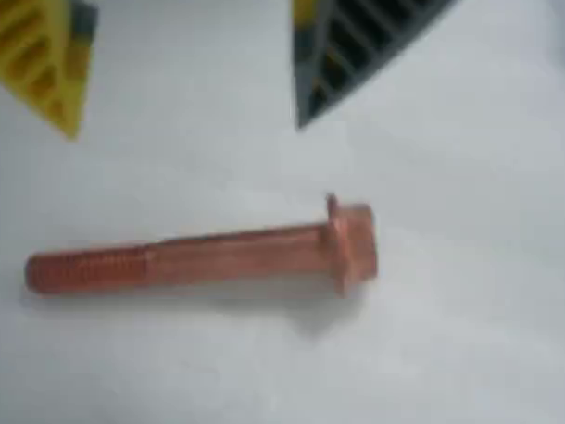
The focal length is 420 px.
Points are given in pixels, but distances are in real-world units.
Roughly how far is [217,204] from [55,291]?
0.287 feet

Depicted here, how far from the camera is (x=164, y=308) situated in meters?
0.22

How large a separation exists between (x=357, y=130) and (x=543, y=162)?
0.09 metres

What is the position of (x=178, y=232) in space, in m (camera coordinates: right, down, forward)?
(-0.051, 0.010, 0.207)

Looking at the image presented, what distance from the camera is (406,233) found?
0.21m

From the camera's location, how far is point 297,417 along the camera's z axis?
24.4 centimetres

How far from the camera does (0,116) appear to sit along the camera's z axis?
188 millimetres

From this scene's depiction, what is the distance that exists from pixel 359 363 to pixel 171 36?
0.618 feet

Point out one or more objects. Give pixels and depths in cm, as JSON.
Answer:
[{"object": "bolt", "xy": [204, 256], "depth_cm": 18.8}]

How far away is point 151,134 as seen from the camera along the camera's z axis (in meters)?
0.19

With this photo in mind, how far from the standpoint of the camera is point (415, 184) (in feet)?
0.66

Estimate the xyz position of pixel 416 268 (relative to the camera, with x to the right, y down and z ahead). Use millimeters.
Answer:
(67, 28, 215)

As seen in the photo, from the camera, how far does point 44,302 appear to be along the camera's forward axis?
8.58 inches

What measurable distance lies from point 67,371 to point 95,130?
5.39 inches

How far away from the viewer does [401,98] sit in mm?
190
